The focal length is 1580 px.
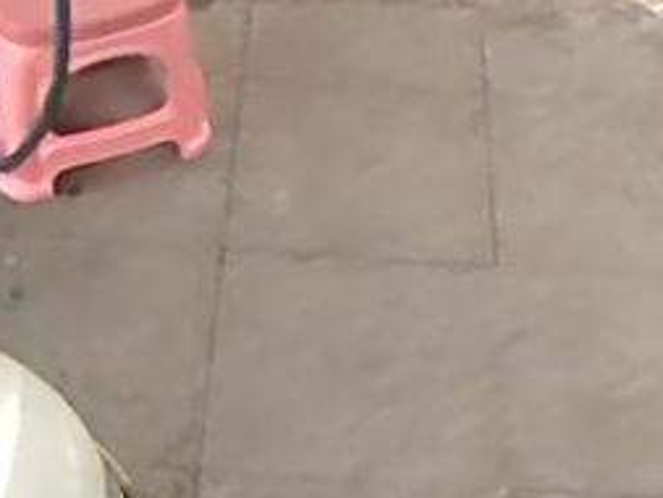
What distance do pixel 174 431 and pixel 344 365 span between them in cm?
18.8

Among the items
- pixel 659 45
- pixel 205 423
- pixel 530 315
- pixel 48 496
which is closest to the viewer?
pixel 48 496

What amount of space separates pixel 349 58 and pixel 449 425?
0.531m

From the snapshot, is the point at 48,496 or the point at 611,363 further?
the point at 611,363

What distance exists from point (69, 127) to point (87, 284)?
187 mm

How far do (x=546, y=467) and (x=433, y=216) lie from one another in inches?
13.24

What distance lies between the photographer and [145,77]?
1711 mm

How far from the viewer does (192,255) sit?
1625 mm

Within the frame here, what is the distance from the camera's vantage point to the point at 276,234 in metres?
1.662

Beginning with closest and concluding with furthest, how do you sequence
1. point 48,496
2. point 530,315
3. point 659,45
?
point 48,496, point 530,315, point 659,45

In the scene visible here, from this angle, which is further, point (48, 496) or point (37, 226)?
point (37, 226)

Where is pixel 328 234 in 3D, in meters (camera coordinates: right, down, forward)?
(-0.003, -0.015, 1.675)

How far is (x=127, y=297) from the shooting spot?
1559 mm

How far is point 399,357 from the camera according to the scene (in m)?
1.571

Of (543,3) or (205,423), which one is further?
(543,3)

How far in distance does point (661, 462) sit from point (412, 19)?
2.200 ft

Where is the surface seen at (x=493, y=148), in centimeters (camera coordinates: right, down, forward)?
(18.5, -11.5, 181.2)

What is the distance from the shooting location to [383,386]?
1.544 m

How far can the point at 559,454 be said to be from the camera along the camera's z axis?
150.3 centimetres

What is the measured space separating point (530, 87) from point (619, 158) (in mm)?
144

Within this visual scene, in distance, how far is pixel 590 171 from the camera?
71.51 inches

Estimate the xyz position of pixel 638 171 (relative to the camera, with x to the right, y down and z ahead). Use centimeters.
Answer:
(34.9, -8.9, 182.3)

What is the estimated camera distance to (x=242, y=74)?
71.17 inches
